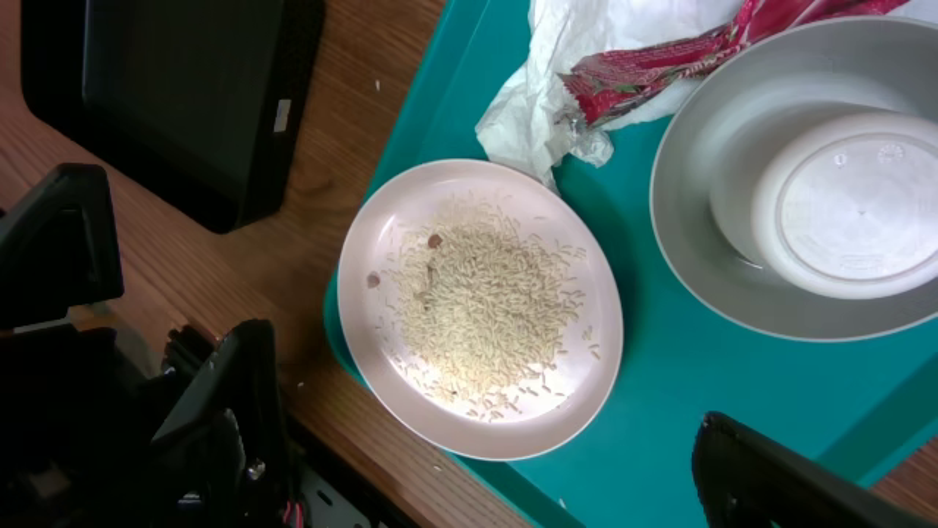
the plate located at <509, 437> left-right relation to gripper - right
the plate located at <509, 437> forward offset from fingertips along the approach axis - 156 mm
